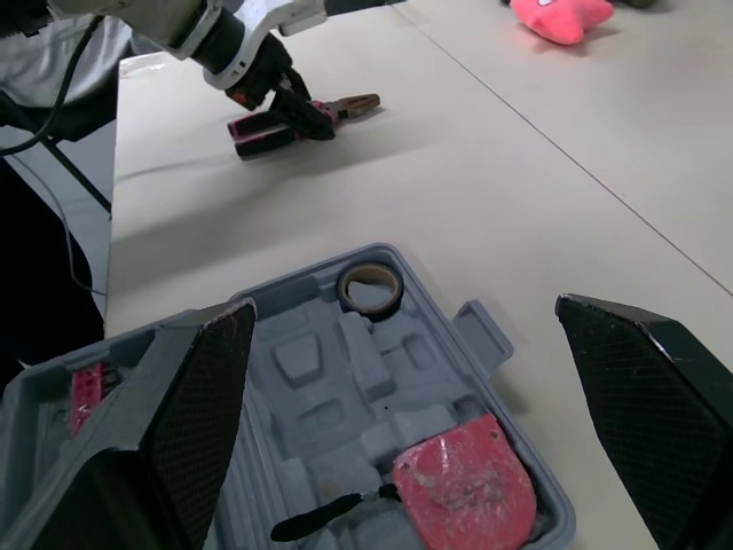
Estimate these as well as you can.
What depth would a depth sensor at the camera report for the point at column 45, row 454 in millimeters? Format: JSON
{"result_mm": 245}
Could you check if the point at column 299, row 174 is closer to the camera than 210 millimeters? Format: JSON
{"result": false}
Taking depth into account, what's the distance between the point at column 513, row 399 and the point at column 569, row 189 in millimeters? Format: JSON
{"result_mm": 200}
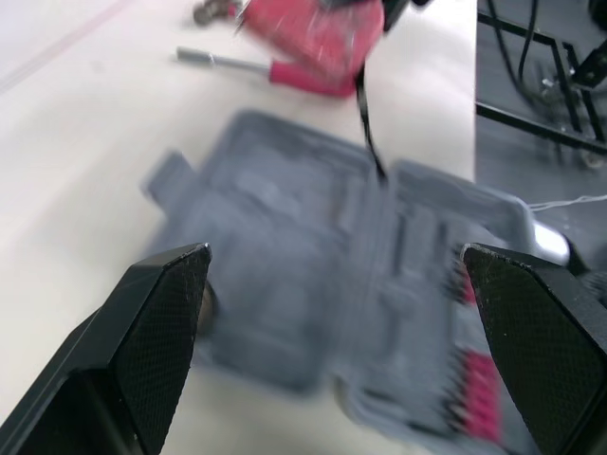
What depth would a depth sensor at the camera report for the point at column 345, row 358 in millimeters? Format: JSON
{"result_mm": 201}
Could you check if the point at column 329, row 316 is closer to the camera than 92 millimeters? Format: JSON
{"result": false}
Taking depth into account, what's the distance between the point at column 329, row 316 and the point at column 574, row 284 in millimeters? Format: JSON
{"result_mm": 161}
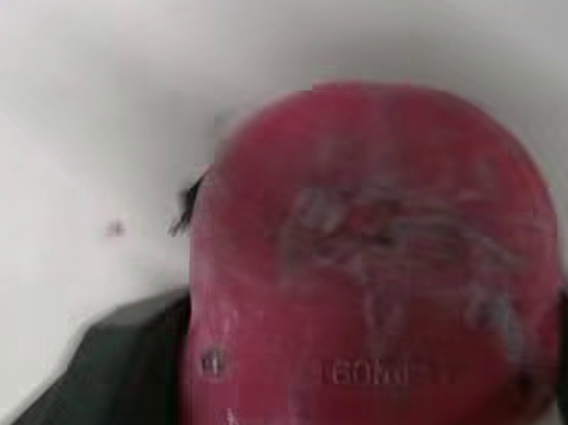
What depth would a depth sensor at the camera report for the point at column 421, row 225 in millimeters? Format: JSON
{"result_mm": 85}
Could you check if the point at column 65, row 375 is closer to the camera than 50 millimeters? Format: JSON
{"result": false}
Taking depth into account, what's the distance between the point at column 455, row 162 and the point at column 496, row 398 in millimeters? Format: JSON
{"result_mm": 34}
